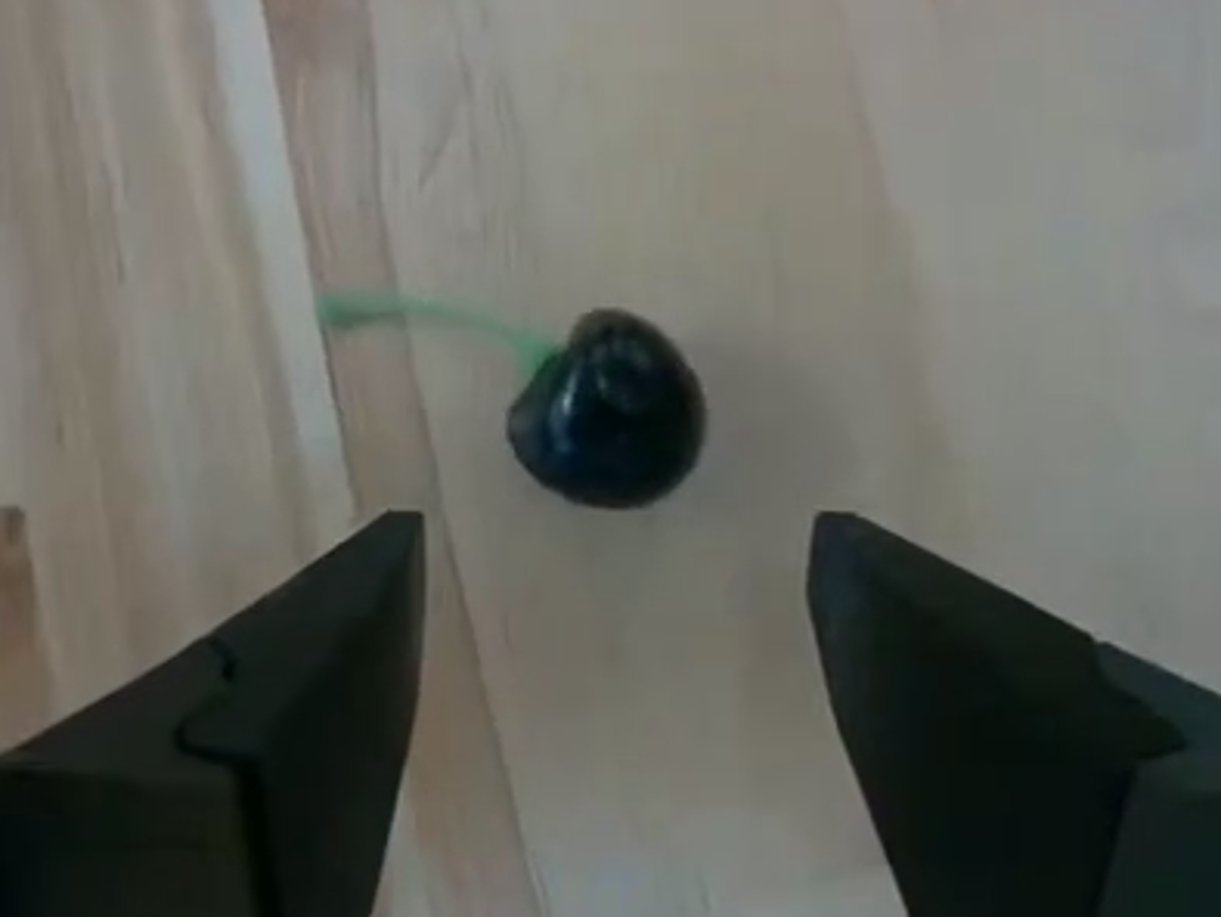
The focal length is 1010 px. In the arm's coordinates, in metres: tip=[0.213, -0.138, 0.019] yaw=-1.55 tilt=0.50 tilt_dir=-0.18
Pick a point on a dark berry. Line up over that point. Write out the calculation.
Dark berry: pixel (608, 407)
Where the gripper would land: (590, 557)
Gap right in the image ≈ 0.000 m
Gap up in the image ≈ 0.019 m
Image right, in the arm's axes = (cos(yaw), sin(yaw)) = (cos(-1.55), sin(-1.55)) = (0.021, -1.000)
Image up, in the arm's axes = (-sin(yaw), cos(yaw)) = (1.000, 0.021)
Move = gap right × image right + gap up × image up = 0.000 × (0.021, -1.000) + 0.019 × (1.000, 0.021) = (0.019, 0.000) m
Target = tip + move = (0.213, -0.138) + (0.019, 0.000) = (0.232, -0.138) m
Distance to move = √(0.019² + 0.000²) = 0.019 m
Lined up before the move (within 0.02 m)? 0.019 < 0.02, so yes
